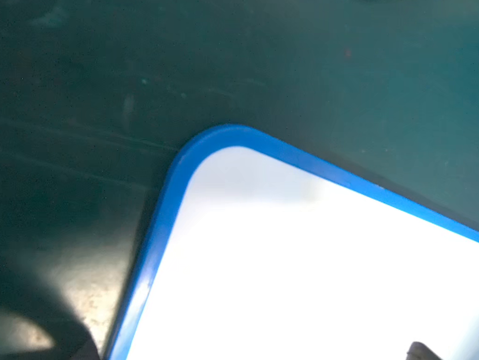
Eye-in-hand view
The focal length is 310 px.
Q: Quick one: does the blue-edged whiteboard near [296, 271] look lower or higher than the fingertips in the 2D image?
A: higher
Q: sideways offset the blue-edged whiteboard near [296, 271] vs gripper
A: 0.7 inches right
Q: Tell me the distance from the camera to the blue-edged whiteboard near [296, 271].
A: approx. 4.9 inches
